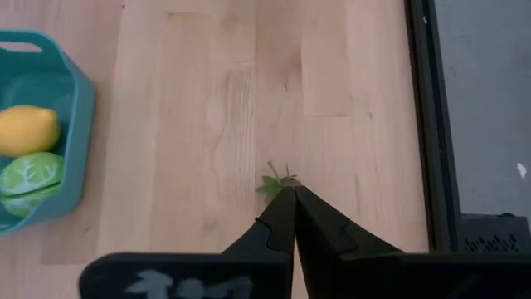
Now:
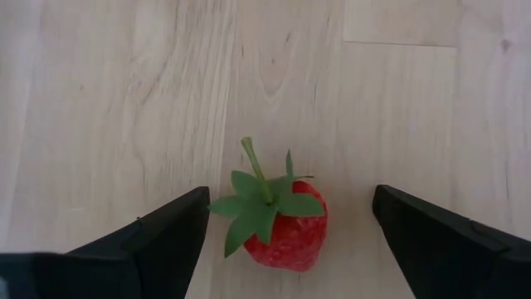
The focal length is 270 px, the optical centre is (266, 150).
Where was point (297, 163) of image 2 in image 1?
[290, 170]
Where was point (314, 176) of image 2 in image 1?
[296, 176]
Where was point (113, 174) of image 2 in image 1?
[202, 183]
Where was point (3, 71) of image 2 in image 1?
[142, 138]
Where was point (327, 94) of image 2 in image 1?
[299, 139]
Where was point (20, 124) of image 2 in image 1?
[152, 163]
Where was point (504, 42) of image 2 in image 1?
[370, 114]
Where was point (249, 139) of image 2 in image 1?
[270, 161]
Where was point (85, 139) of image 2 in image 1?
[187, 168]
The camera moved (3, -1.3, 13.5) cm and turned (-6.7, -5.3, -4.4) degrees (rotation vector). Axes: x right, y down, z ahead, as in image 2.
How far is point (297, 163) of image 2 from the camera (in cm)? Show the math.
Same point in image 1: (290, 170)
Lens distortion: small
Corrected for the turn = (290, 170) rotated by (6.7, 5.3, 4.4) degrees = (315, 141)
Parallax in y = 141 - 163 = -22 px
Pixels from centre = 141 - 150 = -9 px
Depth = (focal length * move down - pixels from centre * move ahead) / parallax = (270 * (-1.3) - (-9) * 13.5) / (-22) = (-351 - (-121.5)) / (-22) = -229.5 / (-22) = 10.4 cm
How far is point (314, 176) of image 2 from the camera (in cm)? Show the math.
Same point in image 1: (296, 176)
Lens distortion: small
Corrected for the turn = (296, 176) rotated by (6.7, 5.3, 4.4) degrees = (321, 148)
Parallax in y = 148 - 176 = -28 px
Pixels from centre = 148 - 150 = -2 px
Depth = (focal length * move down - pixels from centre * move ahead) / parallax = (270 * (-1.3) - (-2) * 13.5) / (-28) = (-351 - (-27)) / (-28) = -324 / (-28) = 11.6 cm
